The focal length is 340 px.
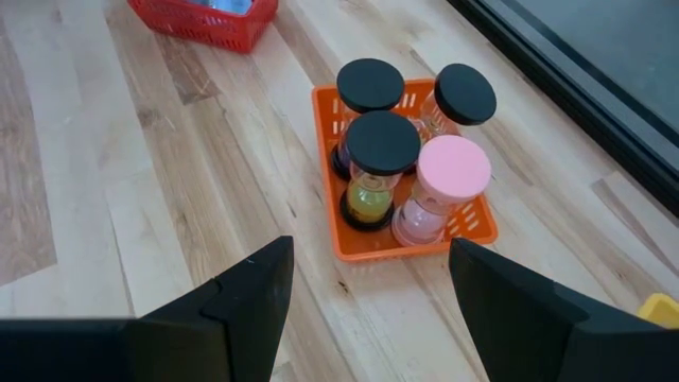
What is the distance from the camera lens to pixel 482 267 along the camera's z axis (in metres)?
0.085

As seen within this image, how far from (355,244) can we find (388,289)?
0.043 meters

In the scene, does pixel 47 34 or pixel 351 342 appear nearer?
pixel 351 342

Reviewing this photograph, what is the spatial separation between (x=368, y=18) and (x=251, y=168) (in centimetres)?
25.2

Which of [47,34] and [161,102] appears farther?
[47,34]

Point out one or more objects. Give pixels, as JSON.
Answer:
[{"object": "orange mesh basket", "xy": [355, 252]}]

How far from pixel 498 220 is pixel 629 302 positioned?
11.6 cm

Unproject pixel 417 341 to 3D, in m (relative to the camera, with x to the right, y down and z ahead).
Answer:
(0.057, 0.108, 0.252)

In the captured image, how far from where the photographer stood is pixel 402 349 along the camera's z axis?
250mm

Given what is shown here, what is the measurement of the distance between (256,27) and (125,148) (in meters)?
0.183

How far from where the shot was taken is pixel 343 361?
0.244 meters

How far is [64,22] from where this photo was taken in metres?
0.396

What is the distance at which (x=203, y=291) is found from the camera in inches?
2.72

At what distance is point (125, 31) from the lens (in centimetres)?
39.5

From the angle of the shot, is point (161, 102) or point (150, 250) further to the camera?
point (161, 102)

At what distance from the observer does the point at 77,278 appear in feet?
0.856

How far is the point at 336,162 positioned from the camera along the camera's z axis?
30.6 cm

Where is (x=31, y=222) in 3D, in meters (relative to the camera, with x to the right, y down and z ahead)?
(-0.252, 0.023, 0.280)
